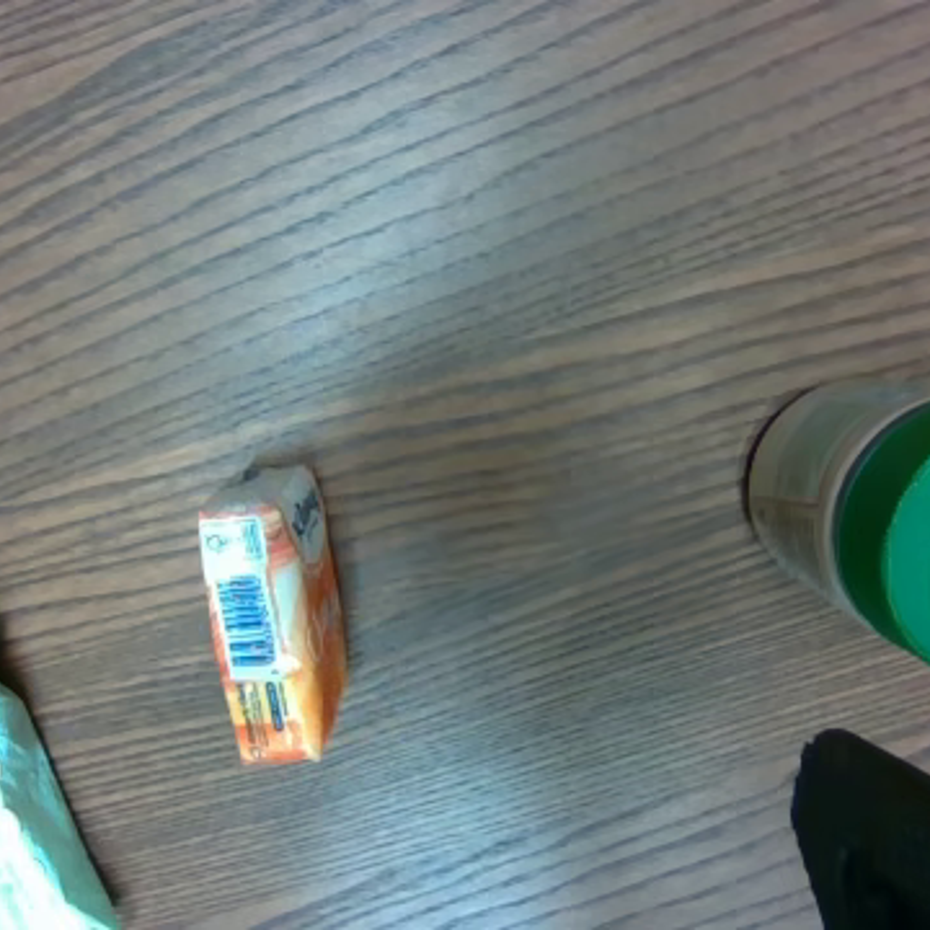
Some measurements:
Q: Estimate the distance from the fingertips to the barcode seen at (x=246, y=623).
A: ~135 millimeters.
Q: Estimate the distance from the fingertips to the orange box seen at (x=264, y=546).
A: ~131 millimeters.
